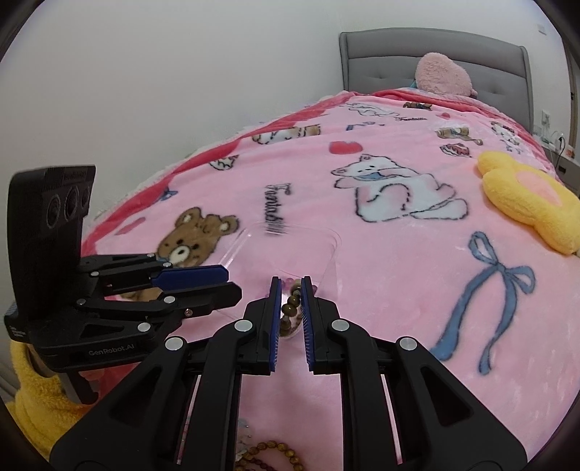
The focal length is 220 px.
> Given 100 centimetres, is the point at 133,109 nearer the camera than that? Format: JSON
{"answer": true}
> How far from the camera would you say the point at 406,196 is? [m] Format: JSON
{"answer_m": 0.320}
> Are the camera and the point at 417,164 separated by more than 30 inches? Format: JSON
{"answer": false}
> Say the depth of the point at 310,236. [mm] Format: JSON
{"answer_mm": 292}
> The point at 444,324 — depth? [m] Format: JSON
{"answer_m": 0.158}
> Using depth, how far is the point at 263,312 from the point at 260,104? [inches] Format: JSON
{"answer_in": 47.2}
